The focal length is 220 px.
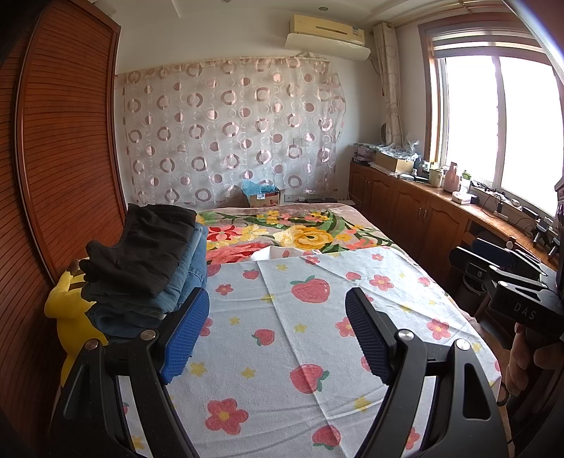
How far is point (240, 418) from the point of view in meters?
0.190

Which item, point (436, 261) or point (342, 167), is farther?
point (342, 167)

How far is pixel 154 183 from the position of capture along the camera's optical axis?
1.831 m

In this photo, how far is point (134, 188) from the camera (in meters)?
1.799

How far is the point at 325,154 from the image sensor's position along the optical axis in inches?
79.51

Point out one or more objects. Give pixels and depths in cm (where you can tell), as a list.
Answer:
- white strawberry-print sheet (300, 335): 31.0 cm
- brown slatted wardrobe (60, 148)
- yellow plush toy (71, 310)
- floral blanket (300, 233): 118.3 cm

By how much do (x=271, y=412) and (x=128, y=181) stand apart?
2269 mm

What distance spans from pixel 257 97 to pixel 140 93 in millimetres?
1123

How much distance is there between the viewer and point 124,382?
19.8cm

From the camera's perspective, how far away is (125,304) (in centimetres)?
22.5

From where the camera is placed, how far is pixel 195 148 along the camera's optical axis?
5.822 ft

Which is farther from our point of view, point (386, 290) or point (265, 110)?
point (265, 110)

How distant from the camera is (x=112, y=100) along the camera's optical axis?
2.514 feet

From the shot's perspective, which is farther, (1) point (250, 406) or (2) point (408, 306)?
(2) point (408, 306)

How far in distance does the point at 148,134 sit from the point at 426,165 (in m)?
2.486

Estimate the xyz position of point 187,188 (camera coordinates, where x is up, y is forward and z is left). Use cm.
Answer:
(47.0, 192.5, 84.8)

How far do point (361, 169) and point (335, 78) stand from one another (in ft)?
3.180

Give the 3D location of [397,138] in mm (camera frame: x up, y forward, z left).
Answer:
(952, 1703, -1155)
